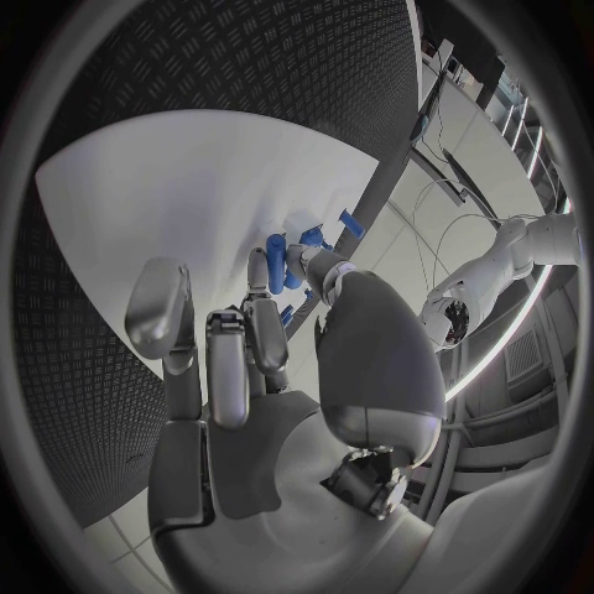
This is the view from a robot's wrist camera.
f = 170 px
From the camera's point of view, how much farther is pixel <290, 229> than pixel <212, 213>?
6.4 centimeters
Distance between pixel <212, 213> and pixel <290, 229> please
7.8 centimeters
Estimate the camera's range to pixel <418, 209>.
118.5 centimeters
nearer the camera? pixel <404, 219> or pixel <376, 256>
Pixel <404, 219>
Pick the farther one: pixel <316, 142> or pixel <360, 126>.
Pixel <360, 126>
